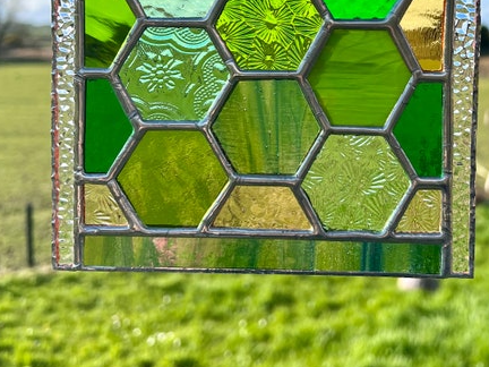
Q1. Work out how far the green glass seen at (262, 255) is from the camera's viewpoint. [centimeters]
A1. 44.6 centimeters.

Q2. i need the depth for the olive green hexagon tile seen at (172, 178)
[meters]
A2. 0.449 meters.

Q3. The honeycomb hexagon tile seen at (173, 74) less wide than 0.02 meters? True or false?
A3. False.

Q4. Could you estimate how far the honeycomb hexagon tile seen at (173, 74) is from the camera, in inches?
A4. 17.5 inches.

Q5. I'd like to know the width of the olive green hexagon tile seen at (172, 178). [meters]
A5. 0.050 meters.

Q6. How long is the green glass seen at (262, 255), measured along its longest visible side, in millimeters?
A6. 166 millimeters.

